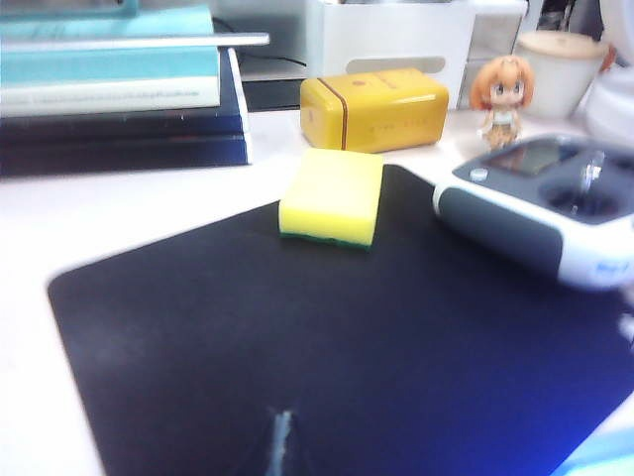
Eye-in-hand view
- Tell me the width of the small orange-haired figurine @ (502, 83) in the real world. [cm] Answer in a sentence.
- The true width of the small orange-haired figurine @ (502, 83) is 4.7 centimetres.
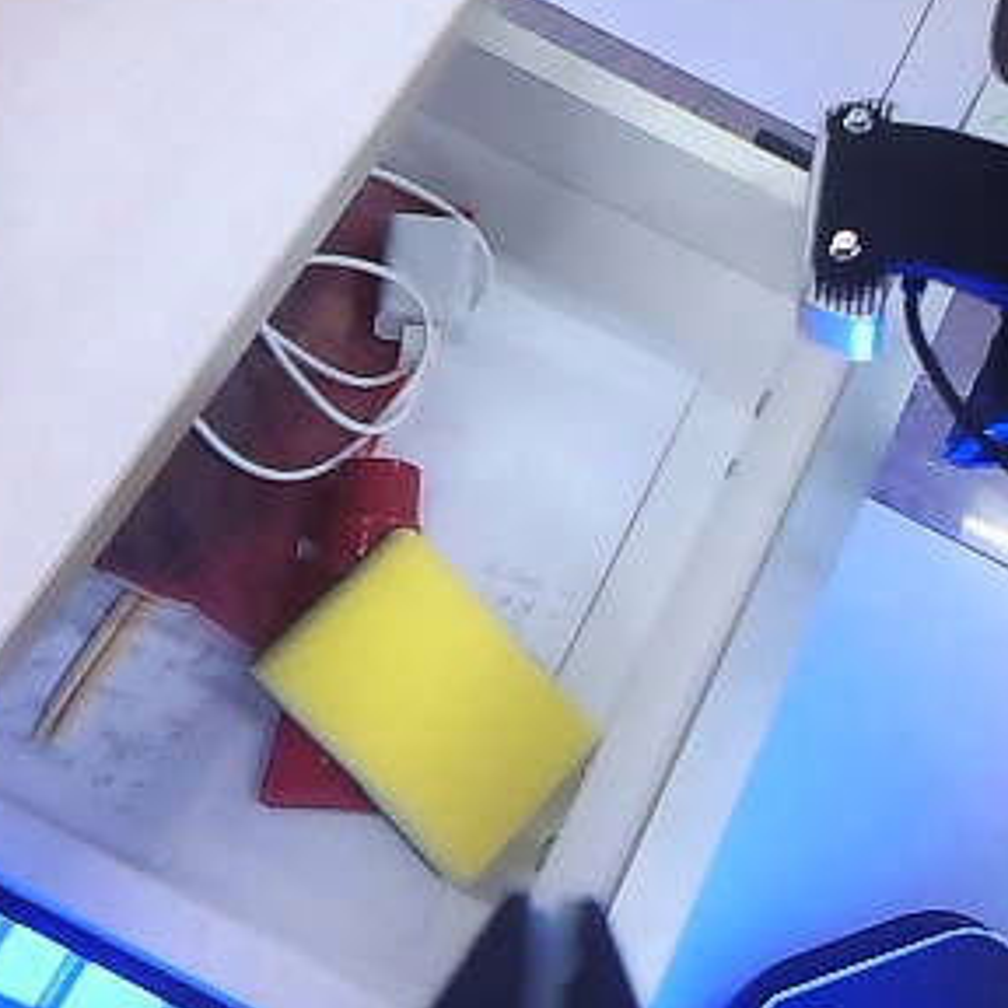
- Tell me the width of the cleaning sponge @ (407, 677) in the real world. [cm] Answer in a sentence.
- The true width of the cleaning sponge @ (407, 677) is 6.7 centimetres.
